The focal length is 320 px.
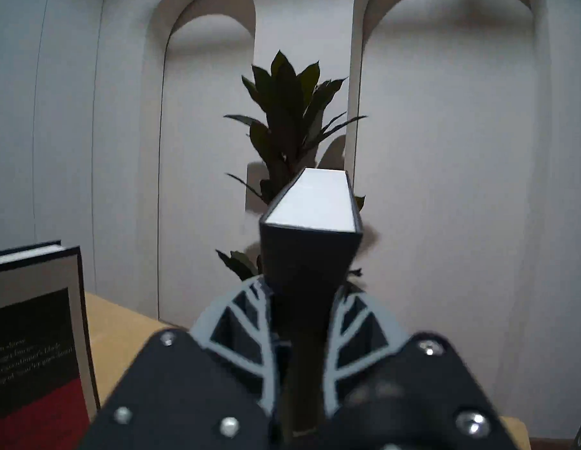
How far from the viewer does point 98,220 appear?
6.727 feet

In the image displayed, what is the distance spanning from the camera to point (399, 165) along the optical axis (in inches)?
56.40

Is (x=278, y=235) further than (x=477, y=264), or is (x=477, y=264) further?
(x=477, y=264)

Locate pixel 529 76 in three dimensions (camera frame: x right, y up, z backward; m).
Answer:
(1.029, 0.622, -1.138)

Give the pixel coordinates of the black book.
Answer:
[310, 208]

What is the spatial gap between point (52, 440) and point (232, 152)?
1626 mm

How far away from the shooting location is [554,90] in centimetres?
97.2

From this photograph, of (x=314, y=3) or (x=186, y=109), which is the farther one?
(x=186, y=109)

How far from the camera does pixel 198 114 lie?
1.83 meters

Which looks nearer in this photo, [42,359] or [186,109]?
[42,359]

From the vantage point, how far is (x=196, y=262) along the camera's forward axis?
198.5cm

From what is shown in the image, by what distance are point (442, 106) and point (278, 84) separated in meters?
0.77

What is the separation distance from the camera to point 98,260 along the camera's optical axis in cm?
210.9

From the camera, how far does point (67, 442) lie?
293 millimetres

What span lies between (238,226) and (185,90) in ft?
3.02

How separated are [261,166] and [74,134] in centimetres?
129.9

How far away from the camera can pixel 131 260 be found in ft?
6.48

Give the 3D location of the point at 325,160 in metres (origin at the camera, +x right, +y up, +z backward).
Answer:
(0.155, 0.282, -1.368)
